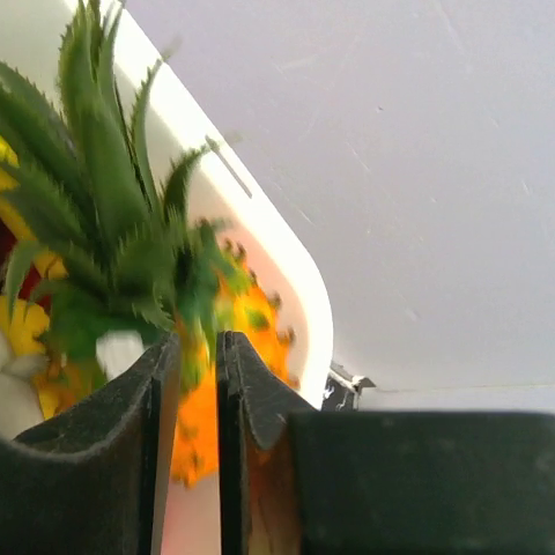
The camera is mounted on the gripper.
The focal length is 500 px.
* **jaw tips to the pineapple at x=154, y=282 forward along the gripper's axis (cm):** 2
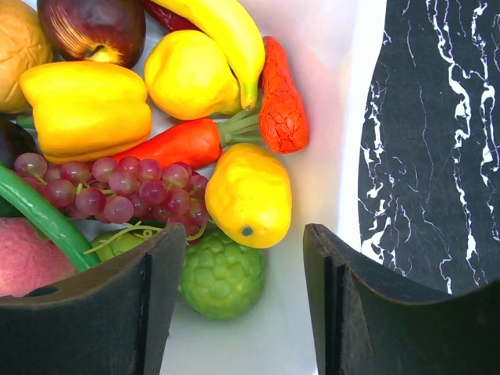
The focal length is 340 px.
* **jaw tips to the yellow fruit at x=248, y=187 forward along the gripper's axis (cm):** 6
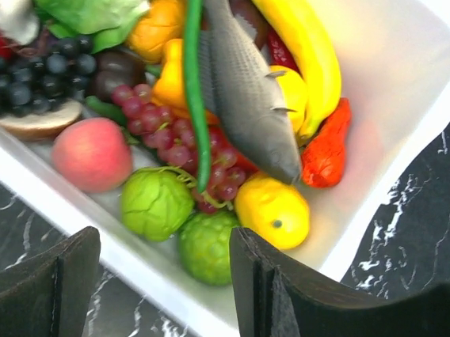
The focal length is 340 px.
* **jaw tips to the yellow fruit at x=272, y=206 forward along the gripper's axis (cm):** 8
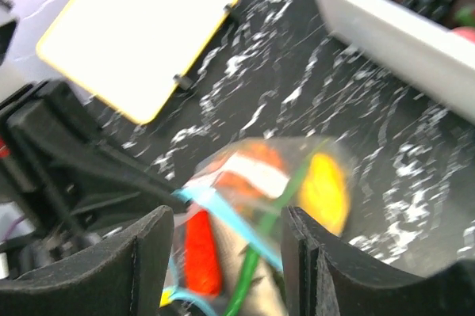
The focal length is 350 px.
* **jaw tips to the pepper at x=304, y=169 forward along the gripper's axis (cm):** 18
